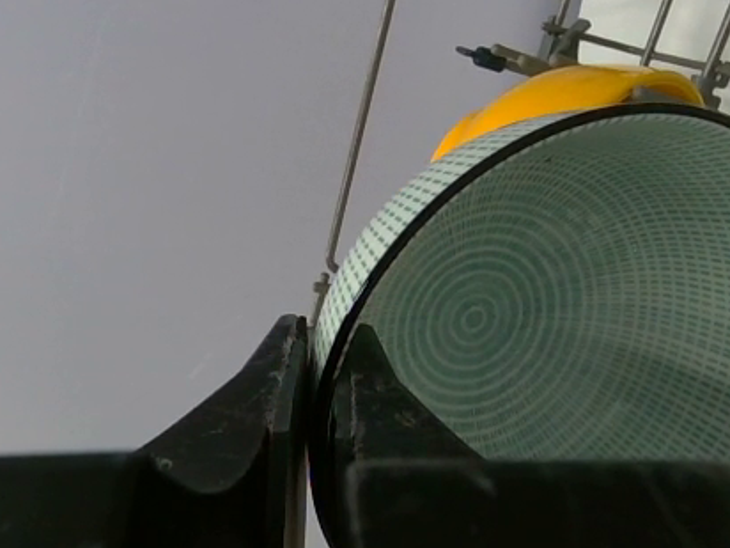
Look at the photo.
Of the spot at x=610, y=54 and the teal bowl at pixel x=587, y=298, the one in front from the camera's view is the teal bowl at pixel x=587, y=298.
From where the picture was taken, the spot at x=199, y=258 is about 47 centimeters away.
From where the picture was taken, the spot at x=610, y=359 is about 17 centimeters away.
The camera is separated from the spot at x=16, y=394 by 47 centimeters.
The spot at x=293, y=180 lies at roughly 47 centimeters from the camera.
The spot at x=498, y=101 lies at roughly 22 centimeters from the camera.
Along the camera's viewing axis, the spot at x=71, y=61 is 42 centimeters out.
